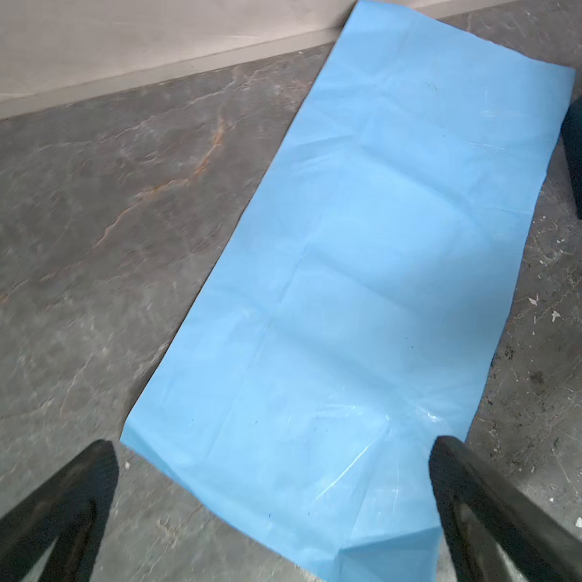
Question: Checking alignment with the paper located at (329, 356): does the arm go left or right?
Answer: right

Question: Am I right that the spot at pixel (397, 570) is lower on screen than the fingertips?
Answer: yes

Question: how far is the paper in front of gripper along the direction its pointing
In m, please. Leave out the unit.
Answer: 0.174

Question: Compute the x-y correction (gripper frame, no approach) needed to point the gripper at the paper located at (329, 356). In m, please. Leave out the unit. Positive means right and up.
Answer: 0.050, -0.106

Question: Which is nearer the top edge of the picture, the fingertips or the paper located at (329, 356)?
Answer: the paper located at (329, 356)

